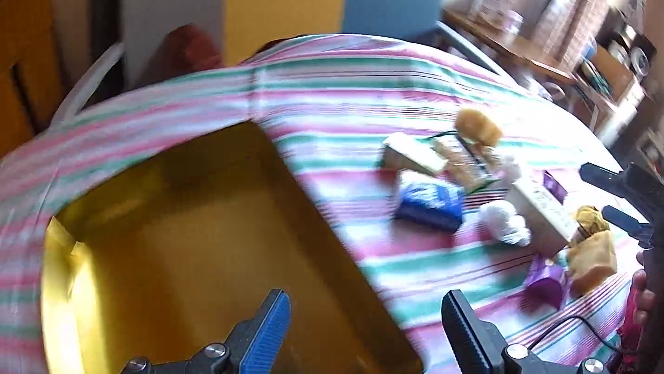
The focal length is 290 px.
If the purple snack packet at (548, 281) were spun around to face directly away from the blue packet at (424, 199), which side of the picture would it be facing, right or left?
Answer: right
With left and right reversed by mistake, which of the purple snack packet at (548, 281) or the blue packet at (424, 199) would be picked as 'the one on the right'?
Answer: the blue packet
